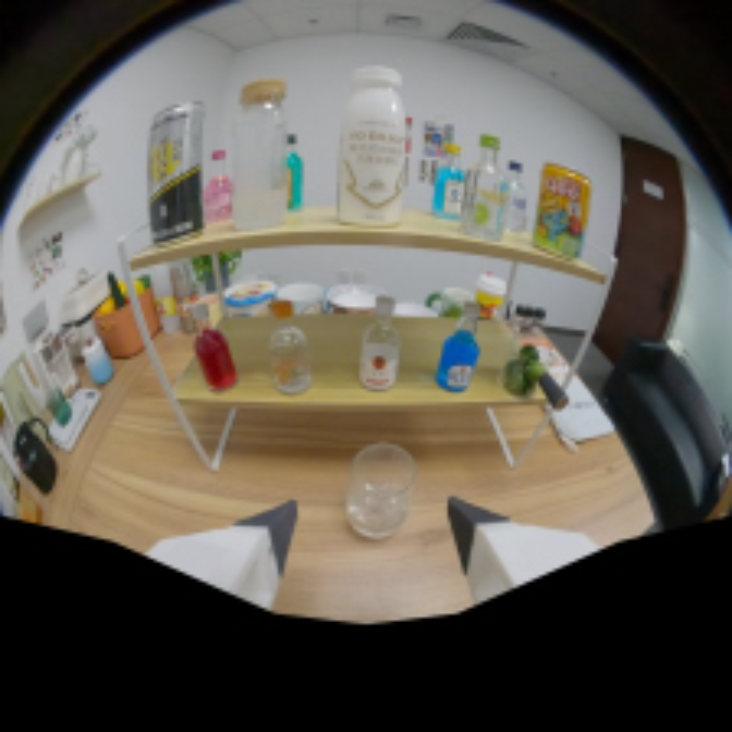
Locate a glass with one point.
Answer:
(380, 488)

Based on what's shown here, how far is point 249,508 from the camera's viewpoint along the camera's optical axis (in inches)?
13.19

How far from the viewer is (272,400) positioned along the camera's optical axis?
0.942 feet

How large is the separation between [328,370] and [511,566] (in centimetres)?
29.1

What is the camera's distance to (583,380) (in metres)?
1.82

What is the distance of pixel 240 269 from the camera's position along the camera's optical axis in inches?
75.80

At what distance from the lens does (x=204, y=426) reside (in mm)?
441

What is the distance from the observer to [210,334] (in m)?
0.26

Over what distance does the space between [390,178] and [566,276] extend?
8.816ft

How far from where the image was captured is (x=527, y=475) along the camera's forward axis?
38.8 cm

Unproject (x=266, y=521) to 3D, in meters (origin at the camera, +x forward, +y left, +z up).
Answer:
(0.097, 0.040, -0.061)

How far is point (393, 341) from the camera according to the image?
274 millimetres

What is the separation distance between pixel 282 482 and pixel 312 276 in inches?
73.41

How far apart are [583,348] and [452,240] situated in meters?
0.20

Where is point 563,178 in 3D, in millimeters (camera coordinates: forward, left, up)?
(157, -174, 167)

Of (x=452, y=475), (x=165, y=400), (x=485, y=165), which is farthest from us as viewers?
(x=165, y=400)

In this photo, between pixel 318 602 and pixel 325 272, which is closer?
pixel 318 602

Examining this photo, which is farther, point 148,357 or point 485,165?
point 148,357
